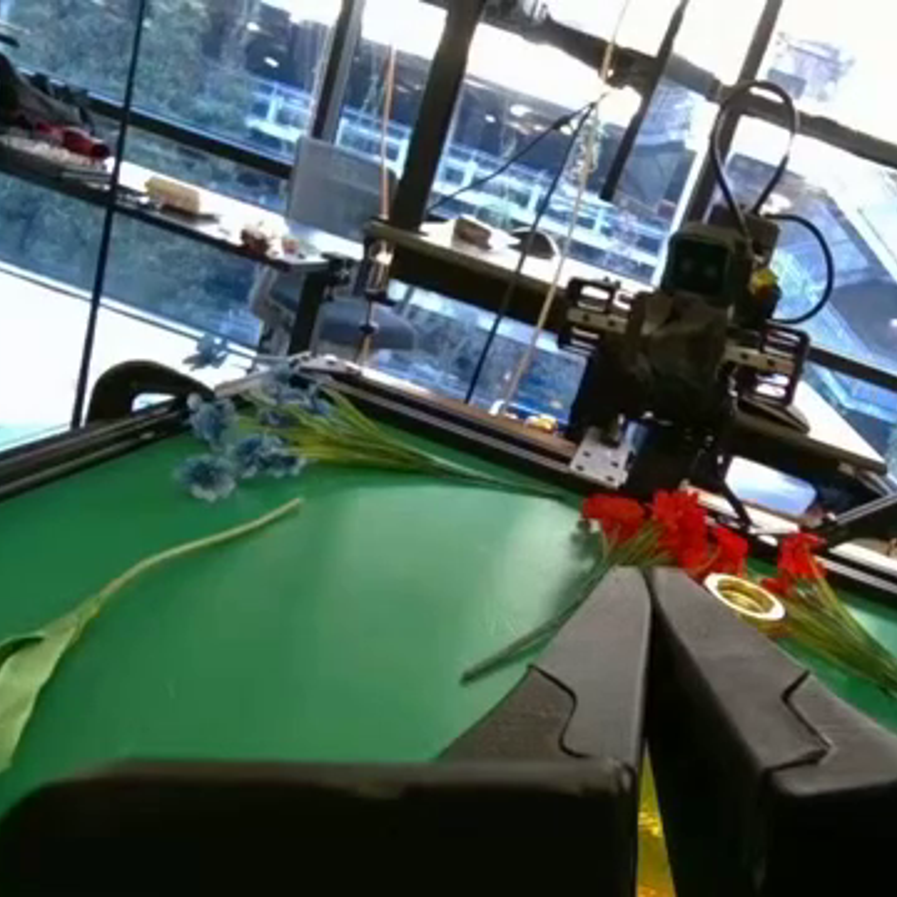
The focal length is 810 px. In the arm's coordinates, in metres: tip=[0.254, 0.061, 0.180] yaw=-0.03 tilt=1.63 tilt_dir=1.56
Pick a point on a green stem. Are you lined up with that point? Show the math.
Green stem: pixel (33, 678)
Going straight down, the gripper lands: below the image
Error right in the image ≈ -0.179 m
Error up in the image ≈ 0.196 m
Image right, in the arm's axes = (cos(yaw), sin(yaw)) = (cos(-0.03), sin(-0.03)) = (1.000, -0.030)
Image up, in the arm's axes = (-sin(yaw), cos(yaw)) = (0.030, 1.000)
Move = error right × image right + error up × image up = -0.179 × (1.000, -0.030) + 0.196 × (0.030, 1.000) = (-0.173, 0.201) m
New position = tip + move = (0.254, 0.061) + (-0.173, 0.201) = (0.081, 0.262) m
Length of the move = √((-0.173)² + 0.201²) = 0.265 m
Lined up (within 0.02 m)? 0.265 ≥ 0.02, so no
